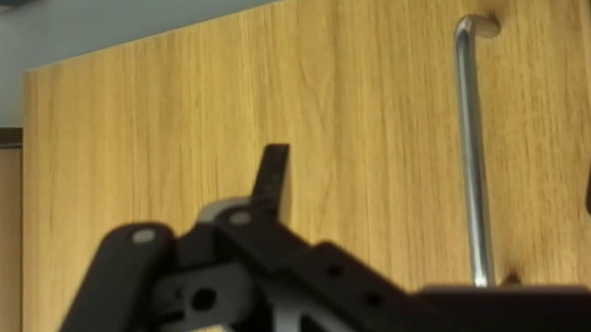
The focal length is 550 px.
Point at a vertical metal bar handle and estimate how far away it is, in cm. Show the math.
Pixel: (475, 25)
Opposite edges: (472, 272), (477, 15)
Size in the image = √((477 - 472)² + (272 - 15)²) = 257 px
Physical size ≈ 9.7 cm
Depth = focal length × physical size / size in the image = 550 × 9.7 / 257 = 20.8 cm
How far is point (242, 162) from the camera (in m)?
0.318
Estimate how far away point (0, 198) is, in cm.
47.1
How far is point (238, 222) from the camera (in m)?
0.114
